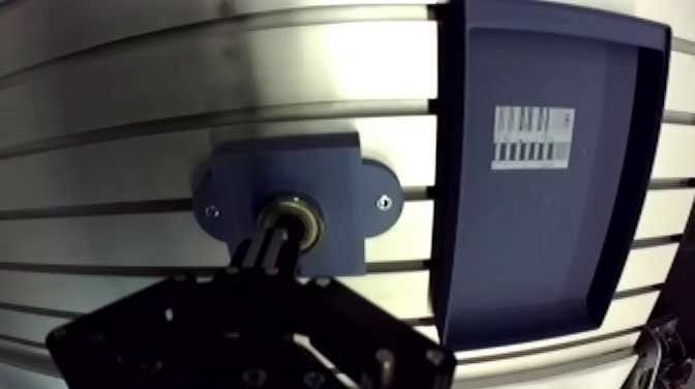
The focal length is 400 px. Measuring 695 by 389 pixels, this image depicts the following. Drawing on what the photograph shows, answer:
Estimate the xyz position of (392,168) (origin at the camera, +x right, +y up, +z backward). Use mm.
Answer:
(27, 20, -216)

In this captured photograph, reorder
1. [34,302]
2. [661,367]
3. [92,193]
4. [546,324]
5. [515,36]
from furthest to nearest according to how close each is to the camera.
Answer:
1. [661,367]
2. [34,302]
3. [546,324]
4. [92,193]
5. [515,36]

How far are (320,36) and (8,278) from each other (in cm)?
33.9

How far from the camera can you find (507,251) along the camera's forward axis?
0.233 meters

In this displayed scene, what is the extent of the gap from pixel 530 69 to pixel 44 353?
0.482 m

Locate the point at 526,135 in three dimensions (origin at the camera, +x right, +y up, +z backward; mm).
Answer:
(101, 39, -199)

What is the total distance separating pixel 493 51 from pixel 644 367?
0.357 m

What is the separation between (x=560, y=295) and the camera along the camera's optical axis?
250 mm

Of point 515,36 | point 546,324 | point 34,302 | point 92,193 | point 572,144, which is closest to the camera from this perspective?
point 515,36

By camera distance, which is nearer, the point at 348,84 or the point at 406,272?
the point at 348,84

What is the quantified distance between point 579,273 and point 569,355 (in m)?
0.105

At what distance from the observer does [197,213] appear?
8.56 inches

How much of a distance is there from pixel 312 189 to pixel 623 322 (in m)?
0.299

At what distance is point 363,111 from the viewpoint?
0.207 meters

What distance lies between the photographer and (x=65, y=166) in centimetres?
21.3

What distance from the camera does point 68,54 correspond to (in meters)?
0.181

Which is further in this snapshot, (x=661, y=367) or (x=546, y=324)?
(x=661, y=367)

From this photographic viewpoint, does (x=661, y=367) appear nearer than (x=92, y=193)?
No

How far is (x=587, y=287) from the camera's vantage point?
24.8 cm

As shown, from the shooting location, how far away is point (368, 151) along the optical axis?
212 mm

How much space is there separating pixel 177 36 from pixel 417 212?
0.168m

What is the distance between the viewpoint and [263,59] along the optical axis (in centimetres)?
18.9

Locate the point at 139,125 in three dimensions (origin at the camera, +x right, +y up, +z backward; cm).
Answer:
(-12.1, 4.7, -20.9)
